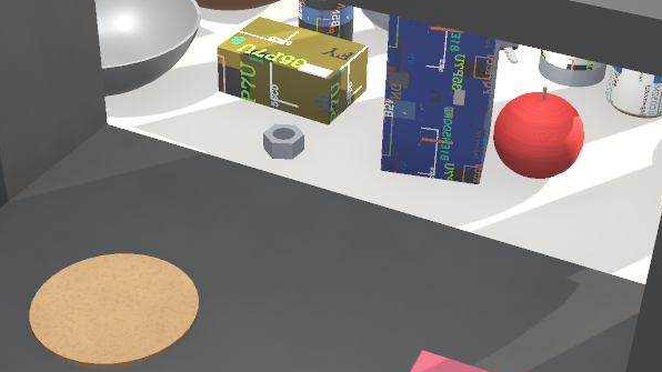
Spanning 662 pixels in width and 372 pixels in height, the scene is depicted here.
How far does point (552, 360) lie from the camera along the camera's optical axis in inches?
24.67

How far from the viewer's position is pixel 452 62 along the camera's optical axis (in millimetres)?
743

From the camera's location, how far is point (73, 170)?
2.521ft

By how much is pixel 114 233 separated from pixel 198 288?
7.7 cm

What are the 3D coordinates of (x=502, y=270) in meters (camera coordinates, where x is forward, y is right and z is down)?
(0.690, 0.104, 0.051)

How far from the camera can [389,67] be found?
75.5 cm

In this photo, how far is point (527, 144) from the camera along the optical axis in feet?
2.515

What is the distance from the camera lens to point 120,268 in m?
0.677

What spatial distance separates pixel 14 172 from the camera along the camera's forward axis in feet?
2.410

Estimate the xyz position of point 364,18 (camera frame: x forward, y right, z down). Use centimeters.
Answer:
(100.4, 3.0, -14.9)

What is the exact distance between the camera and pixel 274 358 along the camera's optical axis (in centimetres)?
62.2

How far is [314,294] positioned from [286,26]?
0.987 ft

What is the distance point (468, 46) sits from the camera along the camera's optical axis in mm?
734

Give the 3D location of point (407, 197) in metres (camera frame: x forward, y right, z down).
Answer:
(0.778, 0.052, 0.008)
